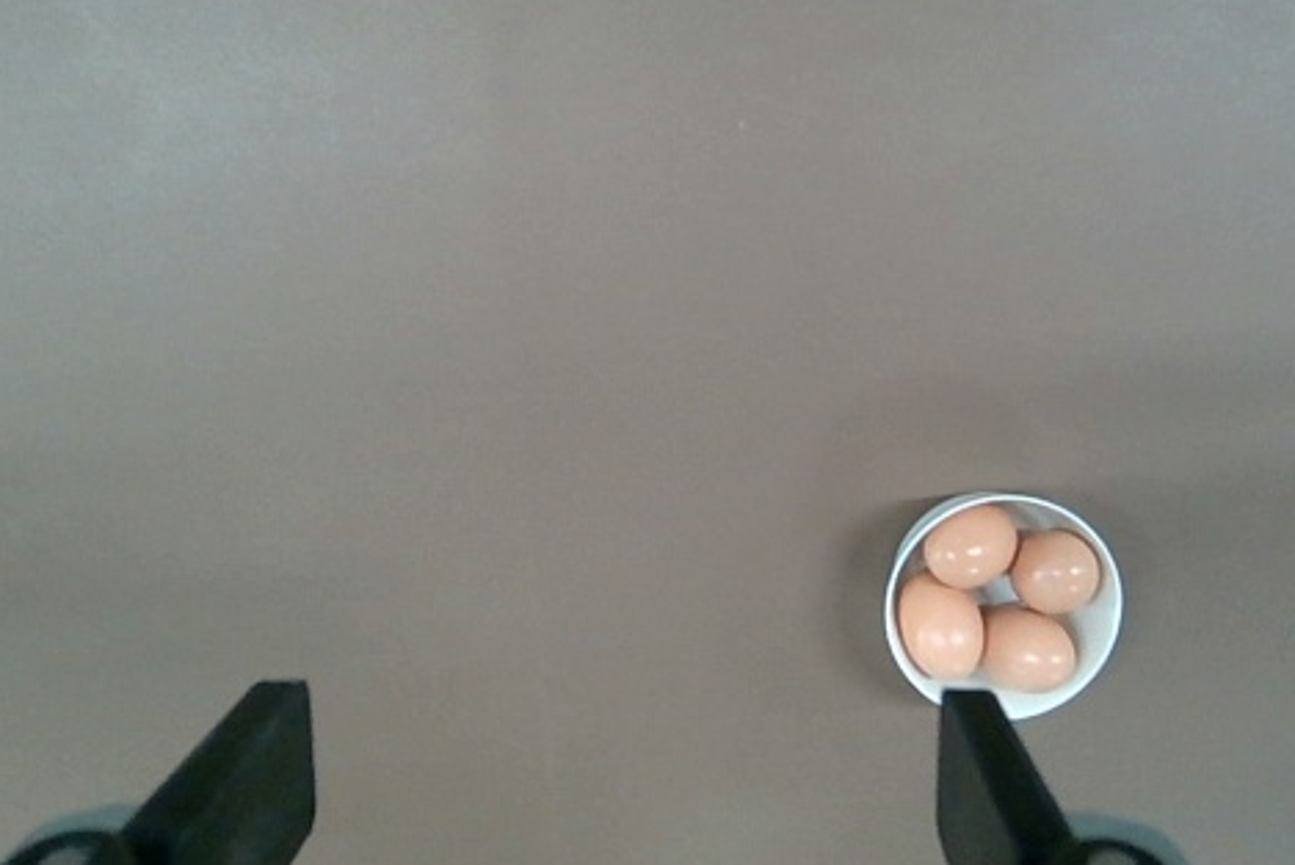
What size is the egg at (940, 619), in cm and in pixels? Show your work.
Physical span ≈ 4.5 cm
Edges: (940, 584), (940, 678)
Apparent span = 678 - 584 = 94 px
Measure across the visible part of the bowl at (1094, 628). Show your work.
Physical span ≈ 11.2 cm
Edges: (891, 580), (1115, 627)
Apparent span = √((1115 - 891)² + (627 - 580)²) = 229 px
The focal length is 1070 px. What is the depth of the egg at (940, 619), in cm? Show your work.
Depth = focal length · physical span / apparent span = 1070 · 4.5 / 94 = 51.2 cm
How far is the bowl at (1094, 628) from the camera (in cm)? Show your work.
Depth = focal length · physical span / apparent span = 1070 · 11.2 / 229 = 52.3 cm
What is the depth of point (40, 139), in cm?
54.5
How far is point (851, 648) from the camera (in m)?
0.575
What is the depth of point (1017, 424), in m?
0.558
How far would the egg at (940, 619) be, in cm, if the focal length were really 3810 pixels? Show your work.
Depth = focal length · physical span / apparent span = 3810 · 4.5 / 94 = 182.4 cm
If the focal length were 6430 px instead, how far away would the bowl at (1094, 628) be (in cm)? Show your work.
Depth = focal length · physical span / apparent span = 6430 · 11.2 / 229 = 314.5 cm
